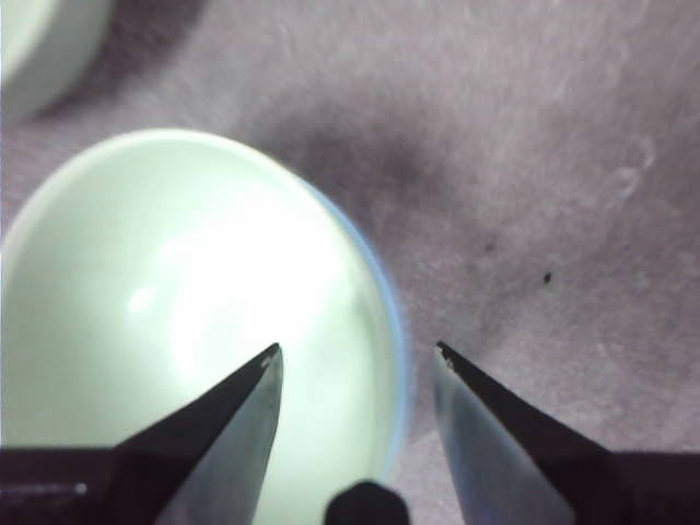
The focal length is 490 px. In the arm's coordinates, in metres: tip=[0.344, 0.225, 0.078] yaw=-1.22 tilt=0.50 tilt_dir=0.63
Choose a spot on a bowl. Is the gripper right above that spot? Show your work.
Bowl: at (171, 254)
Where the gripper would land: (369, 348)
Offset right in the picture ≈ -0.082 m
Offset up in the picture ≈ 0.033 m
Picture right, in the arm's axes = (cos(yaw), sin(yaw)) = (cos(-1.22), sin(-1.22)) = (0.344, -0.939)
Picture up, in the arm's axes = (-sin(yaw), cos(yaw)) = (0.939, 0.344)
Move = offset right · picture right + offset up · picture up = -0.082 · (0.344, -0.939) + 0.033 · (0.939, 0.344) = (0.003, 0.088) m
New position = tip + move = (0.344, 0.225) + (0.003, 0.088) = (0.347, 0.313) m
Distance to move = √(0.003² + 0.088²) = 0.088 m
Lined up (within 0.02 m)? 0.088 ≥ 0.02, so no
